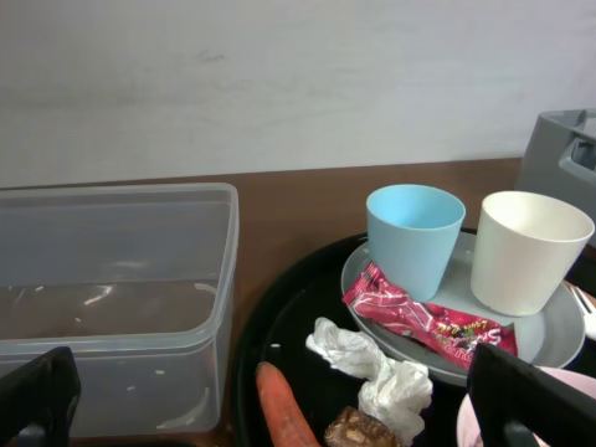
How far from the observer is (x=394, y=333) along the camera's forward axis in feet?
1.019

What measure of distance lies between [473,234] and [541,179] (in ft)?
0.554

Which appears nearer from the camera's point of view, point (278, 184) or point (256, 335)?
point (256, 335)

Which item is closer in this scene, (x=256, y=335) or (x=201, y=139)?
(x=256, y=335)

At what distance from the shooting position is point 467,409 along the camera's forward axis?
220 millimetres

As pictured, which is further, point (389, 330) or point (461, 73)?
point (461, 73)

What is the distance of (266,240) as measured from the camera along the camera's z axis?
455mm

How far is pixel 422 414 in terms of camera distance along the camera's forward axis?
26.6 centimetres

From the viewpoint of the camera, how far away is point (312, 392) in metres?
0.279

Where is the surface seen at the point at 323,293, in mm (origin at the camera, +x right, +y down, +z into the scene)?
(23, 64, 369)

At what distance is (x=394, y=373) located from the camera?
0.882 ft

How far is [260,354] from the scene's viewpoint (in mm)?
305

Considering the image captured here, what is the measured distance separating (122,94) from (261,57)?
0.647 feet

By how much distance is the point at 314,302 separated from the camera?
36.0cm

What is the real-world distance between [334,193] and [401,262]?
24.5 cm

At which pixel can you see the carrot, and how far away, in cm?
(282, 404), 24.8 cm

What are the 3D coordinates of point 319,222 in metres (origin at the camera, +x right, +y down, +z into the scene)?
(0.025, -0.001, 0.487)

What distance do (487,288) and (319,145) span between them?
35.0cm
